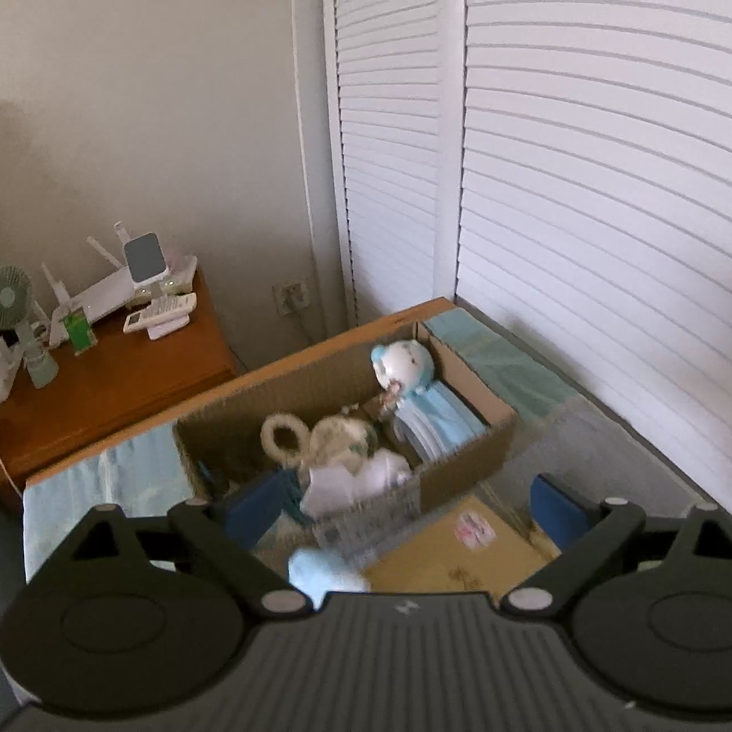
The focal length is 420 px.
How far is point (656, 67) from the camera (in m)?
0.204
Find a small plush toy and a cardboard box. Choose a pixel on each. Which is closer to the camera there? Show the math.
Small plush toy: at (404, 364), depth ~ 33.7 cm
Cardboard box: at (466, 552), depth ~ 22.4 cm
Comparison: 22.4 < 33.7
Closer: cardboard box
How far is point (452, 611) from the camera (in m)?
0.057
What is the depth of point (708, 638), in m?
0.038
